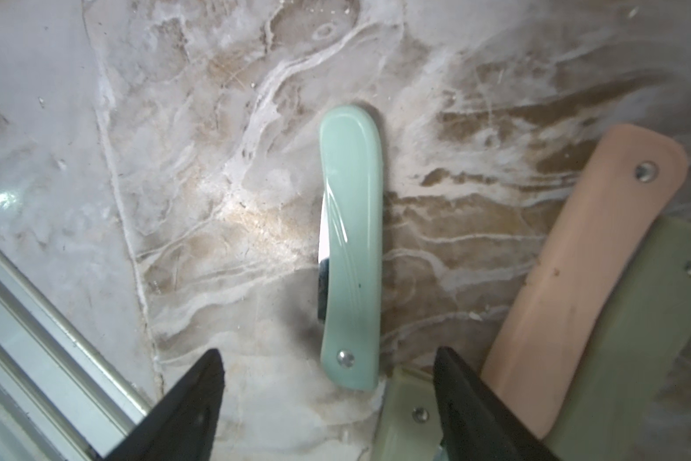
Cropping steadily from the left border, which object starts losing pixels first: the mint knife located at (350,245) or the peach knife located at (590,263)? the mint knife
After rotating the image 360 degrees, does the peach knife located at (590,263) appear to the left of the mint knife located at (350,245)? no
